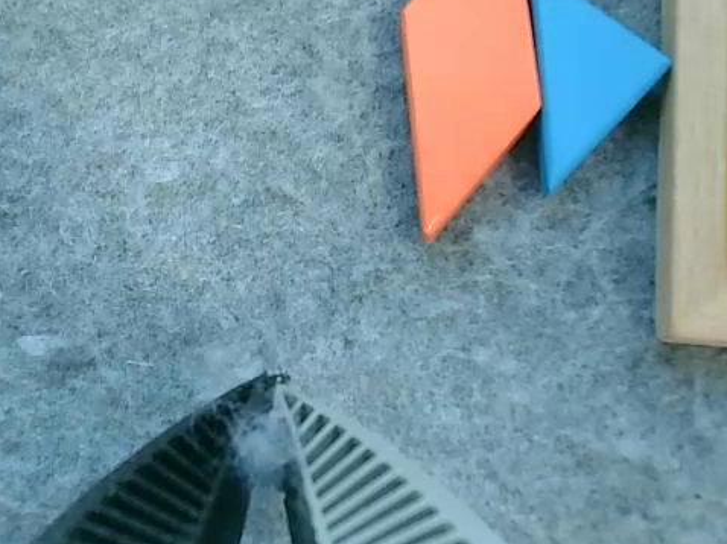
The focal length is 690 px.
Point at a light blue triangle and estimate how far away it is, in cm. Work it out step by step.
Pixel: (586, 72)
Endpoints: (540, 78), (667, 70)
Apparent span = sqrt((667 - 540)**2 + (78 - 70)**2) = 127 px
Real span ~ 2.3 cm
Distance from the camera = focal length * real span / apparent span = 690 * 2.3 / 127 = 12.5 cm
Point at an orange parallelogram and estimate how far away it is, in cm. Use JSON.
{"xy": [467, 72], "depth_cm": 13.5}
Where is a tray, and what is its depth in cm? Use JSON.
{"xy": [692, 231], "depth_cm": 12.4}
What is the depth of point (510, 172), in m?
0.140
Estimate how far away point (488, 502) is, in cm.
13.1
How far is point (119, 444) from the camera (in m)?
0.145
